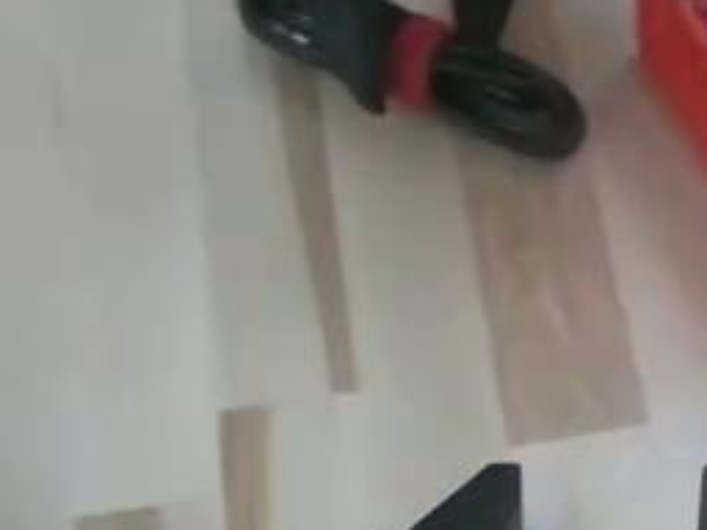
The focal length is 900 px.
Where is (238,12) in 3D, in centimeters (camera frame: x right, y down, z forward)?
(-3.9, -9.0, 34.3)

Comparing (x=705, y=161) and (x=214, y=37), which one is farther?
(x=214, y=37)

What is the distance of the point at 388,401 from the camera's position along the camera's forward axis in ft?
0.919

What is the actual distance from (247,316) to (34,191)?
0.083m

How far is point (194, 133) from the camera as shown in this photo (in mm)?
324

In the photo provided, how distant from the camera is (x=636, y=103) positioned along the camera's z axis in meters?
0.318

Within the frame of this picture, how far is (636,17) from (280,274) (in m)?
0.153

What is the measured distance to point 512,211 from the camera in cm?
30.4

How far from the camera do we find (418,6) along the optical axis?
341 mm

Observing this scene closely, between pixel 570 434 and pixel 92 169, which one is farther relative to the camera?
pixel 92 169

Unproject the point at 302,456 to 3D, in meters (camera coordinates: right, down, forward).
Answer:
(-0.015, 0.058, 0.275)

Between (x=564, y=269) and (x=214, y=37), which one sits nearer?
(x=564, y=269)

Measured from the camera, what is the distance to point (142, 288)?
302 mm

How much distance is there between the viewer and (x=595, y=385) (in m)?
0.277

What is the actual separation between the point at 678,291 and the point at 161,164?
0.178 metres

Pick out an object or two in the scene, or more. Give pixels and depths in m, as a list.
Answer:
- counter (167, 393): 0.287 m

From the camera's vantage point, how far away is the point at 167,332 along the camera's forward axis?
0.295 m

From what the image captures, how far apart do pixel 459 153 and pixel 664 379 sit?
10.5cm
